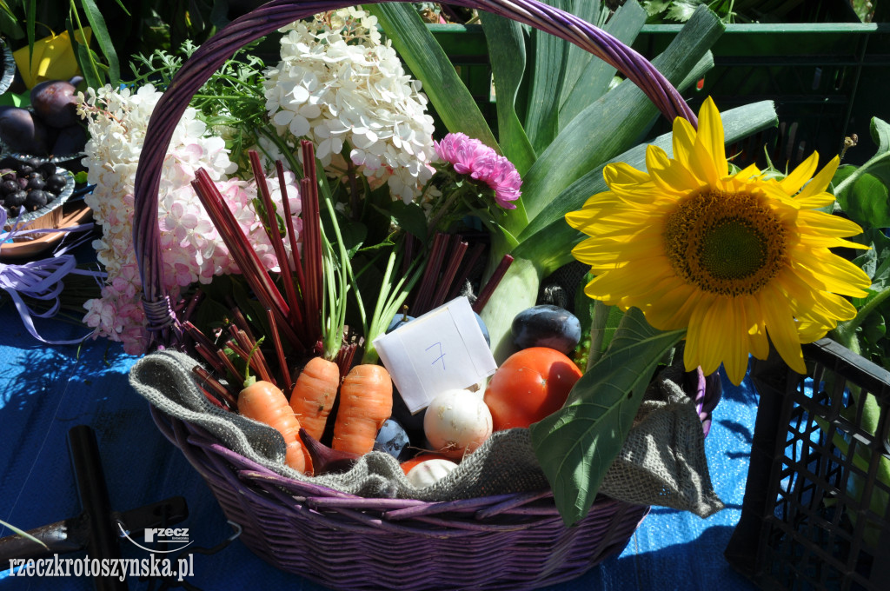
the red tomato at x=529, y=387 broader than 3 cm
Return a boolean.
true
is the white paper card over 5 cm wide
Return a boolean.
true
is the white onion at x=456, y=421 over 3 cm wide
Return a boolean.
true
